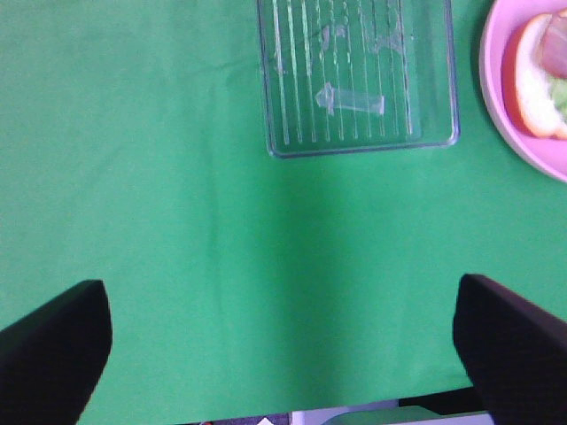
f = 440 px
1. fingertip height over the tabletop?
roughly 22.6 cm
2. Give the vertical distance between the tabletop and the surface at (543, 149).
roughly 1.7 cm
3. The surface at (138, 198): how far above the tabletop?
roughly 0.0 cm
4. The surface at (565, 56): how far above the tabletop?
roughly 3.7 cm
